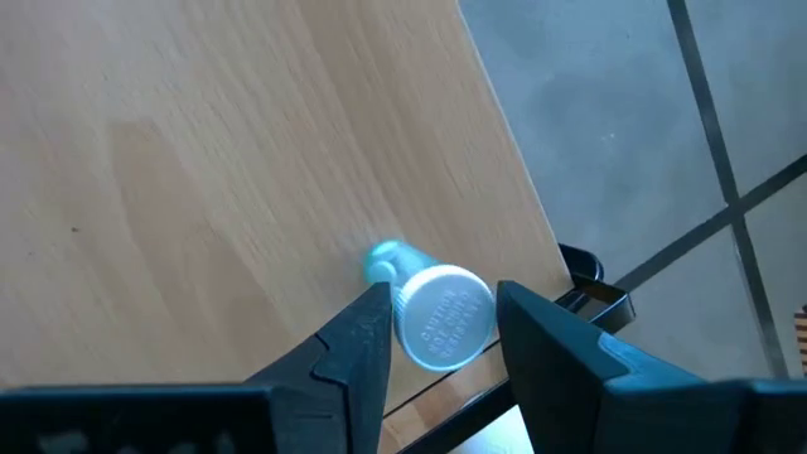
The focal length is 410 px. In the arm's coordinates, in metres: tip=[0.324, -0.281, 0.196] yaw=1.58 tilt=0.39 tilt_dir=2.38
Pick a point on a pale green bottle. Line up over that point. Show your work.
Pale green bottle: at (435, 318)
Going straight down, the gripper lands at: (452, 298)
Offset right in the picture ≈ -0.007 m
Offset up in the picture ≈ -0.003 m
Picture right, in the arm's axes = (cos(yaw), sin(yaw)) = (cos(1.58), sin(1.58)) = (-0.009, 1.000)
Picture up, in the arm's axes = (-sin(yaw), cos(yaw)) = (-1.000, -0.009)
Move = offset right × picture right + offset up × picture up = -0.007 × (-0.009, 1.000) + (-0.003) × (-1.000, -0.009) = (0.003, -0.007) m
Goal = tip + move = (0.324, -0.281) + (0.003, -0.007) = (0.327, -0.288) m
Distance to move = √(0.003² + (-0.007)²) = 0.008 m
Lined up before moving (within 0.02 m)? 0.008 < 0.02, so yes
